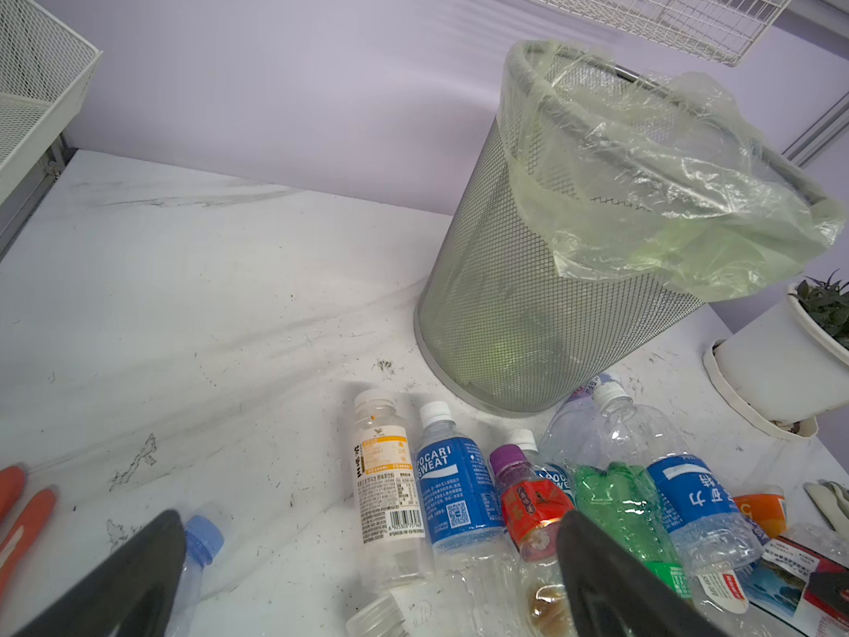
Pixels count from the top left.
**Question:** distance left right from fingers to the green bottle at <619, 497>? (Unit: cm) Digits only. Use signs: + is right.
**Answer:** +20.1

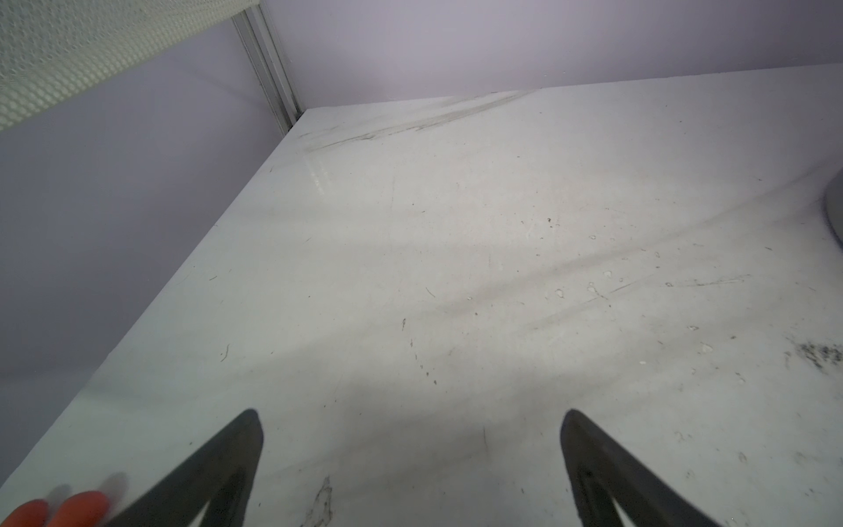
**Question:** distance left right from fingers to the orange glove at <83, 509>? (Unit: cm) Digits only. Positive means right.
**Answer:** -14.9

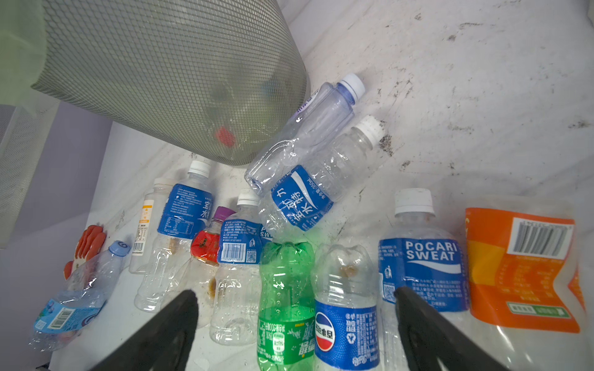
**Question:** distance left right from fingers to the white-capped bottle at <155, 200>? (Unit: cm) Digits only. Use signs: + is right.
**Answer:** -22.9

